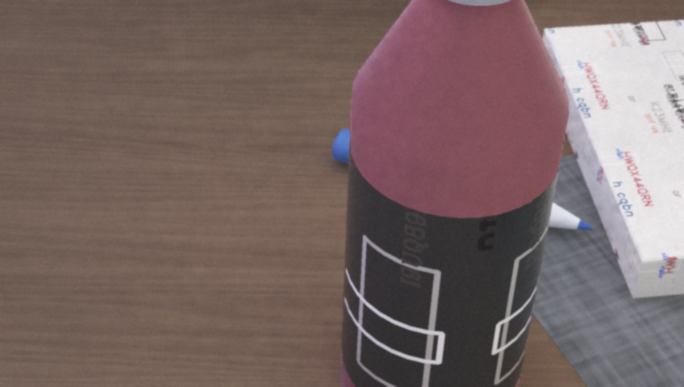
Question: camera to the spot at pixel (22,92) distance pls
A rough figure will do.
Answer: 58cm

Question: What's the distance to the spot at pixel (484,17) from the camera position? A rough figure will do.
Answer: 34cm

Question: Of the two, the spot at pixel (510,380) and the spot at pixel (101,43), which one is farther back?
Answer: the spot at pixel (101,43)

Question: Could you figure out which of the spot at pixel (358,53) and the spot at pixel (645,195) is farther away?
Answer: the spot at pixel (358,53)

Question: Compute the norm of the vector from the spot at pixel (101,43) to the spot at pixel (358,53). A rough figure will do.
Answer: 12cm

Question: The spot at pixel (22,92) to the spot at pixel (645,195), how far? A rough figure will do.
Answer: 27cm

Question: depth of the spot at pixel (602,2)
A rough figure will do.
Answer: 64cm

